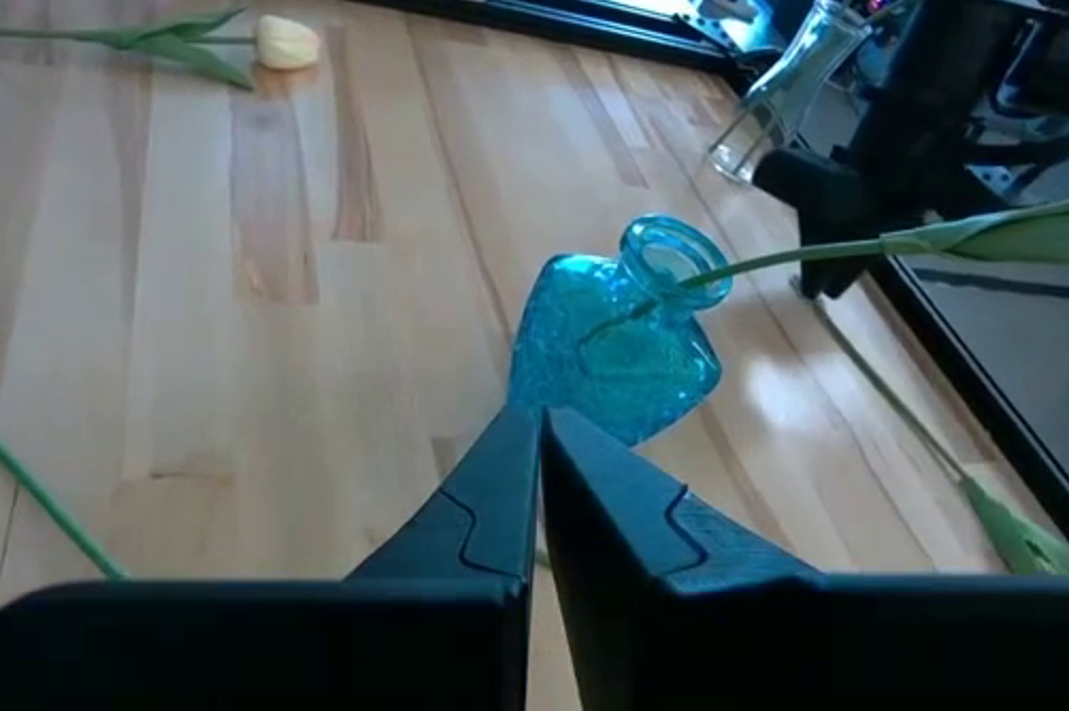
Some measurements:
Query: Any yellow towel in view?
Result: no
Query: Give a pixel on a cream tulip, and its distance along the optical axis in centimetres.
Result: (282, 39), 45.9 centimeters
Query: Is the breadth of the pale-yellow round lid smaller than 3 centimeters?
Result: I don't see the pale-yellow round lid anywhere in the frame.
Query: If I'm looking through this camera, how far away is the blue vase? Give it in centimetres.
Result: 28.2 centimeters
